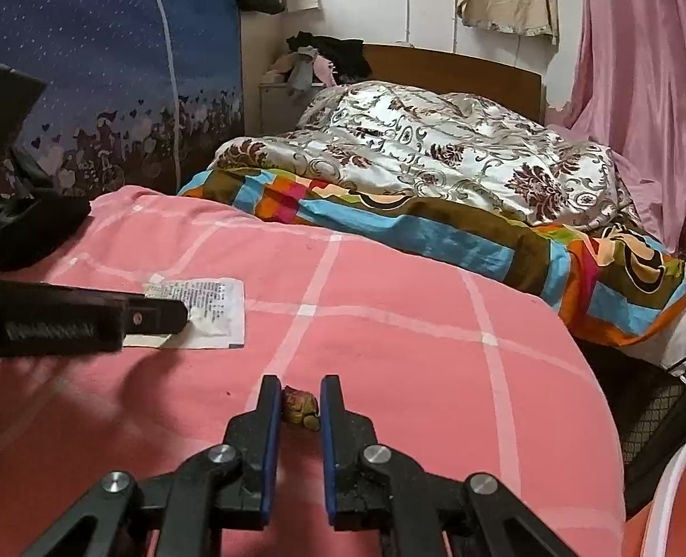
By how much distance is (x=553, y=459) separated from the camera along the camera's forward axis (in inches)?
4.68

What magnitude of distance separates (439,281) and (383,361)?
9.6cm

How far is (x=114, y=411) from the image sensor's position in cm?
11.7

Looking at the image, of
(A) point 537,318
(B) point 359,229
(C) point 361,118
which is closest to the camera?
(A) point 537,318

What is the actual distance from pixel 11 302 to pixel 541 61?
2869 millimetres

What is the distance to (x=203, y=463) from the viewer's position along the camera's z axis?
0.228 feet

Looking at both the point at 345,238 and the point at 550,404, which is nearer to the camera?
the point at 550,404

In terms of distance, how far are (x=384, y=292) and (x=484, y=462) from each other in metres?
0.120

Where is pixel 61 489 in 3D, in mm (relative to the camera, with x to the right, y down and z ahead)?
(-105, 81, 80)

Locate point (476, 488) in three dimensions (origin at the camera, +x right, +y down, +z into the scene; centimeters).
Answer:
(3.3, 4.7, 6.5)

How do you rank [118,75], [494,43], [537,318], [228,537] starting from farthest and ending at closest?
[494,43] → [118,75] → [537,318] → [228,537]

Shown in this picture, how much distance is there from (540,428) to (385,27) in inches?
105.49

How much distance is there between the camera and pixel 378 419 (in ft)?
0.432

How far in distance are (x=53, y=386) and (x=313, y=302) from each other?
0.502 ft

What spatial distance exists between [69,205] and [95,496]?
314 mm

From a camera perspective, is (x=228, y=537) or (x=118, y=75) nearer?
(x=228, y=537)

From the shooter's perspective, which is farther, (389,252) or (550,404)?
(389,252)

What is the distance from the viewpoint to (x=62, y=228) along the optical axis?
243mm

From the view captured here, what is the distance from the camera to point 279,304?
197 mm

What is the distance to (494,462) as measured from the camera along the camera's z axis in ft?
0.382

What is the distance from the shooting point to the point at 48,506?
72 mm

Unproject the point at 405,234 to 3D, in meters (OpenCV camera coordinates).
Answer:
(0.104, -0.075, 0.570)

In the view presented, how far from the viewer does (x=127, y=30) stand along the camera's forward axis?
738 millimetres
